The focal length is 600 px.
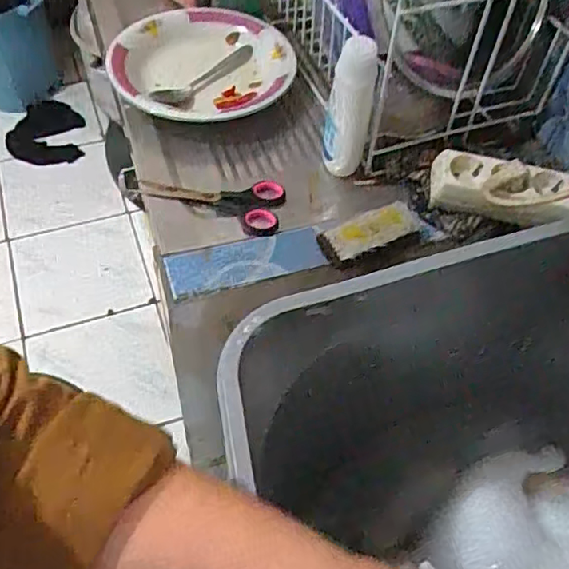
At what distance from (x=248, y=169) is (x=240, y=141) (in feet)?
0.130

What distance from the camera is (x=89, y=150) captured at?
65.96 inches

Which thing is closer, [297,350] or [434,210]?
[297,350]

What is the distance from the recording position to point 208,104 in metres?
0.670

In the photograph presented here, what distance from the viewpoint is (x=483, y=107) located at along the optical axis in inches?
25.36

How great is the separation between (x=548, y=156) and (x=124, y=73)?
49.9 centimetres

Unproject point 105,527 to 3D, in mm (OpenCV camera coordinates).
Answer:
(-74, 100, 246)

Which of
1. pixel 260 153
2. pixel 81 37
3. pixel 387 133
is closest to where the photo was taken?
pixel 387 133

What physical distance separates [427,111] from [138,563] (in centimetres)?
51.5

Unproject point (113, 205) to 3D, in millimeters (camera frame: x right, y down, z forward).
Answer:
(-456, -210, 1602)

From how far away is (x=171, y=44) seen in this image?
29.17 inches

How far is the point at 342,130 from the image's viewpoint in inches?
23.08

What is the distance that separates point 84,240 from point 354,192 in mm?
1037

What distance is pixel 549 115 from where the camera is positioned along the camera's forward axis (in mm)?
660

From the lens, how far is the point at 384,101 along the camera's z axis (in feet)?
1.925

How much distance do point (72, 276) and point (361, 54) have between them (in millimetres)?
1178

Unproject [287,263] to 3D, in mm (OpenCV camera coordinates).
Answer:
(3, -20, 566)

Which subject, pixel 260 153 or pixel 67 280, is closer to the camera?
pixel 260 153

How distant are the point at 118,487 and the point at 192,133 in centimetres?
48.8

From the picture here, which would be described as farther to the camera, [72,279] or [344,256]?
[72,279]

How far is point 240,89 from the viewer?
69.4 centimetres

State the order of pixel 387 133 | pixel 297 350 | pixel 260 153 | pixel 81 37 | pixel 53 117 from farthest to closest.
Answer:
pixel 53 117 → pixel 81 37 → pixel 260 153 → pixel 387 133 → pixel 297 350

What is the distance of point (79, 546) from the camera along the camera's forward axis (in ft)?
0.809
